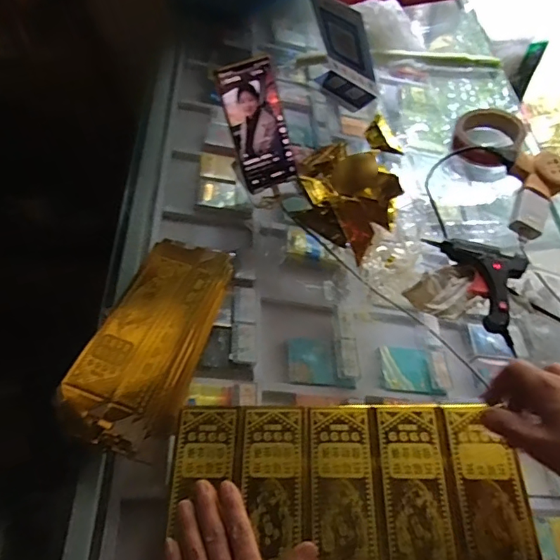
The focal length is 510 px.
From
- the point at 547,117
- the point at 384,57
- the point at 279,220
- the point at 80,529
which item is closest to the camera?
the point at 80,529

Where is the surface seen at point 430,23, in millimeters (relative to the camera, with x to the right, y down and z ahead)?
(360, -614, 1207)

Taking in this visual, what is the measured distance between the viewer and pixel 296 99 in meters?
1.01

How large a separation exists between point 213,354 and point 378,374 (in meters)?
0.23

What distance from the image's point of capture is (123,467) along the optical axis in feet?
1.77

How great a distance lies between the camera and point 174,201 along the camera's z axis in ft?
2.54

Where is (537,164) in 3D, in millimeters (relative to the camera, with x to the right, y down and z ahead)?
(334, -150, 656)

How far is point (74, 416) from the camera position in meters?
0.53

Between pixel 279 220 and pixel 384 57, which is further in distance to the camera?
pixel 384 57

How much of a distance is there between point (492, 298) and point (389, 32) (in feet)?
1.74

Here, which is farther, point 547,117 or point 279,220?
point 547,117

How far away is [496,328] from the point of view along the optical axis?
1.848 ft

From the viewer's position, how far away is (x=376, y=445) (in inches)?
18.88

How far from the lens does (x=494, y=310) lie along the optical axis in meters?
0.57

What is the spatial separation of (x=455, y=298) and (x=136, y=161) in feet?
1.68

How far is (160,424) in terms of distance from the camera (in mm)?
519

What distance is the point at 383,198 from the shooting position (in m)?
0.67

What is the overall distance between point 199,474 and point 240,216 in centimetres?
41.6

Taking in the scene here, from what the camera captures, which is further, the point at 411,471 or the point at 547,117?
the point at 547,117

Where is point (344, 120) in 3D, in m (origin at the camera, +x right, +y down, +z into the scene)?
(0.128, -0.316, 1.002)

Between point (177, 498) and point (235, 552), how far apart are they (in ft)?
0.25

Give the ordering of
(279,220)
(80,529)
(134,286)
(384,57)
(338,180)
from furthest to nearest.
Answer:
(384,57)
(279,220)
(338,180)
(134,286)
(80,529)

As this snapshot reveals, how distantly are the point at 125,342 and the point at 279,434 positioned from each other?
0.668 ft
